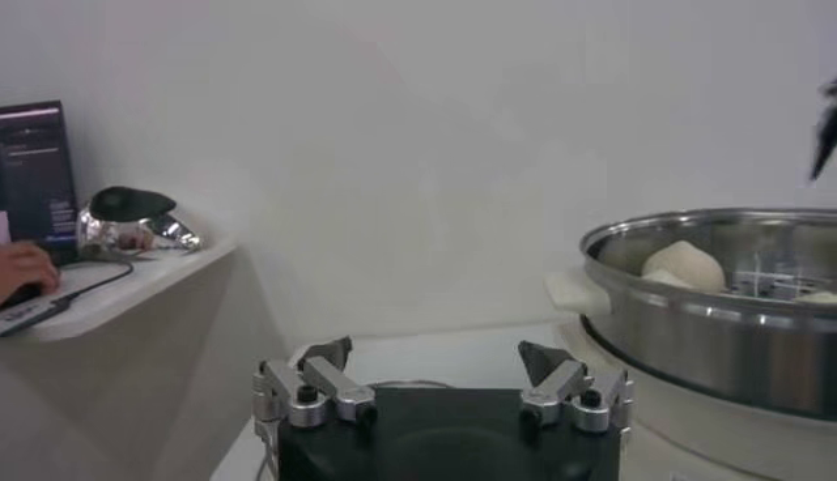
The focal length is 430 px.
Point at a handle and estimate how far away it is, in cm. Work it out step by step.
Pixel: (577, 294)
Opposite edges: (552, 299), (601, 288)
Size in the image = sqrt((601 - 552)^2 + (299 - 288)^2) = 50 px
Physical size: about 4.1 cm
Depth = focal length * physical size / size in the image = 430 * 4.1 / 50 = 35.3 cm
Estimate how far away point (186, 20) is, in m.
0.665
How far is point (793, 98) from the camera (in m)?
0.642
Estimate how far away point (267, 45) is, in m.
0.667
